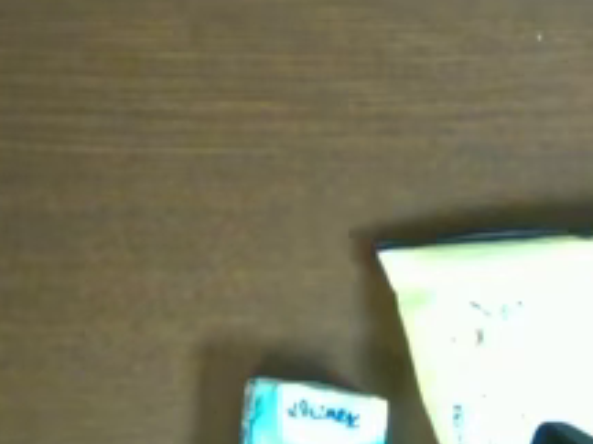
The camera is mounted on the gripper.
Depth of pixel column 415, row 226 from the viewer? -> Pixel column 415, row 226 has a depth from the camera of 41.2 centimeters.
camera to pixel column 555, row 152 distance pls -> As far as I can tell, pixel column 555, row 152 is 43.2 centimeters from the camera.
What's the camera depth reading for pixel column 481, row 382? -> Pixel column 481, row 382 has a depth from the camera of 37.7 centimeters.
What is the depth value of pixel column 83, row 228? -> Relative to the camera, pixel column 83, row 228 sits at a depth of 37.6 centimeters.
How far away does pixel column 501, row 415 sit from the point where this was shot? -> The camera sees pixel column 501, row 415 at a depth of 37.7 centimeters.
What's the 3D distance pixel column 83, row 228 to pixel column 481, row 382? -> The distance separating pixel column 83, row 228 and pixel column 481, row 382 is roughly 17.1 centimeters.
